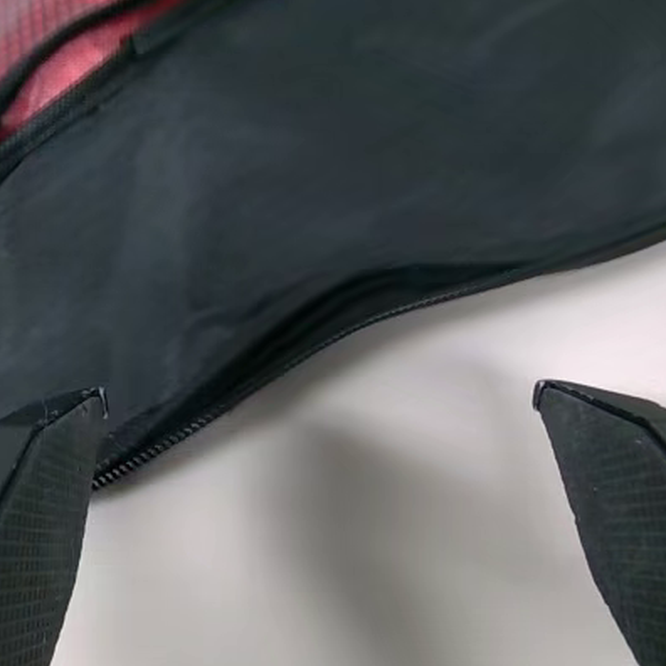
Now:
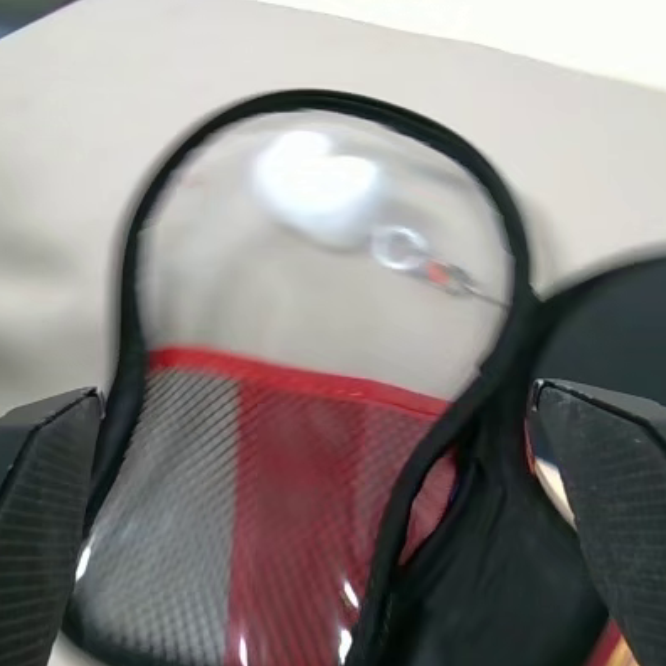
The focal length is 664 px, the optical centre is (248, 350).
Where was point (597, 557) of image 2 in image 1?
on the gripper
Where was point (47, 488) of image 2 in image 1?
on the gripper
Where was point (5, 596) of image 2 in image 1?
on the gripper
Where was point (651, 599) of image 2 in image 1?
on the gripper
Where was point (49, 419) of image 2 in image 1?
on the gripper
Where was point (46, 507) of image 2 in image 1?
on the gripper
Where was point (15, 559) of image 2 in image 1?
on the gripper
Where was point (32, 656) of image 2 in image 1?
on the gripper
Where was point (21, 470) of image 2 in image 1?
on the gripper
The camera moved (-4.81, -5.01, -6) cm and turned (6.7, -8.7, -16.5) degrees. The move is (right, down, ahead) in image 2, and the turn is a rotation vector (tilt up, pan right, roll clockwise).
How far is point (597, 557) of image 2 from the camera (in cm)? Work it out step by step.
Same point in image 1: it moves with the camera, so can't triangulate
Depth by eye ≈ 8.9 cm
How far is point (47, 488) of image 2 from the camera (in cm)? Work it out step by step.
Same point in image 1: it moves with the camera, so can't triangulate
Depth by eye ≈ 8.0 cm
